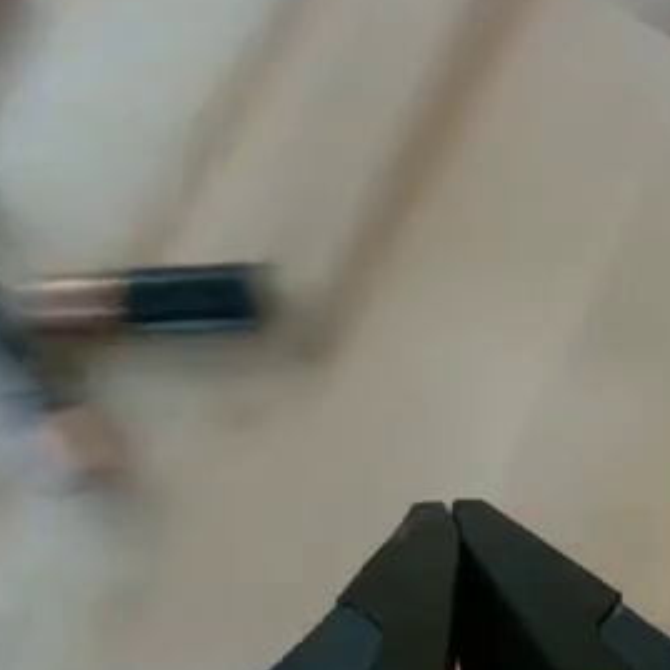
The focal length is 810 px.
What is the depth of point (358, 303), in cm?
18.3
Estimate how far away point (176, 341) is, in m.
0.180
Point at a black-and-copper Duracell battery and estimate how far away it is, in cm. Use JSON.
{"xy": [196, 296], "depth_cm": 17.3}
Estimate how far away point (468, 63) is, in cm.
19.2
